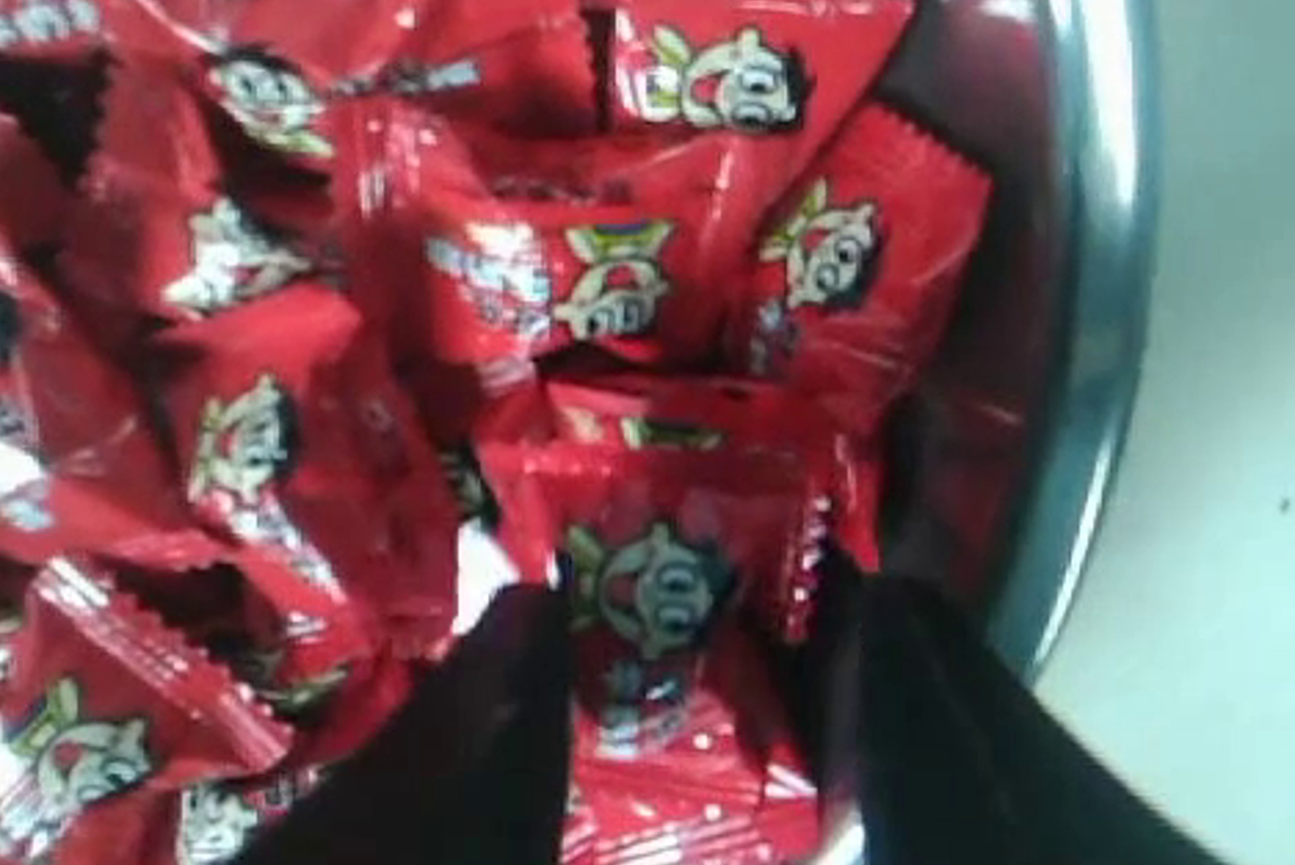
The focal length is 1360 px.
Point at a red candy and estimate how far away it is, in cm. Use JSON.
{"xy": [868, 247], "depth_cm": 13.4}
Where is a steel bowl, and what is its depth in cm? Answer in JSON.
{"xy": [1025, 53], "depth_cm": 11.8}
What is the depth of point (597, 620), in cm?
12.9
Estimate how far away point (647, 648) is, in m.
0.130
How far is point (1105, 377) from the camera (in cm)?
12.1
